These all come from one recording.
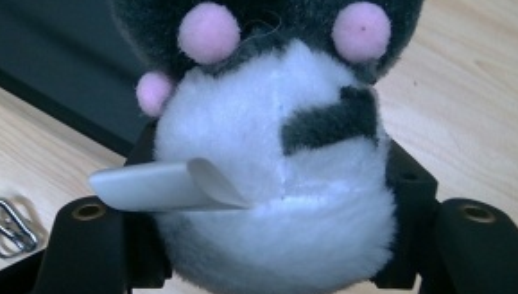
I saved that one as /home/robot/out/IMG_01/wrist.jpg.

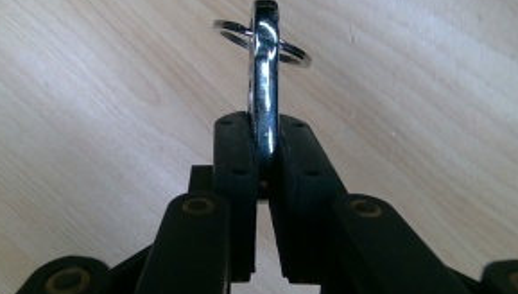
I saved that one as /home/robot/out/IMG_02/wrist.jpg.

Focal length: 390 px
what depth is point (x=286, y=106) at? 0.180 meters
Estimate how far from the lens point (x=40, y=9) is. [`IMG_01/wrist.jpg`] 0.296 meters
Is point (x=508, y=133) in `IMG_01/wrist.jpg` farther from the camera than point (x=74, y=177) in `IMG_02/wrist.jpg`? Yes
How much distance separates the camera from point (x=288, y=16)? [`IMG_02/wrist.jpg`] 0.174 meters
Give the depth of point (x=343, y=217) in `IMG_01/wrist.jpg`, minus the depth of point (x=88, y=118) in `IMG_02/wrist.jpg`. -0.116 meters
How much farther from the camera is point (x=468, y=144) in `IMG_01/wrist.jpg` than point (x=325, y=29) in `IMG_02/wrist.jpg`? 0.134 meters
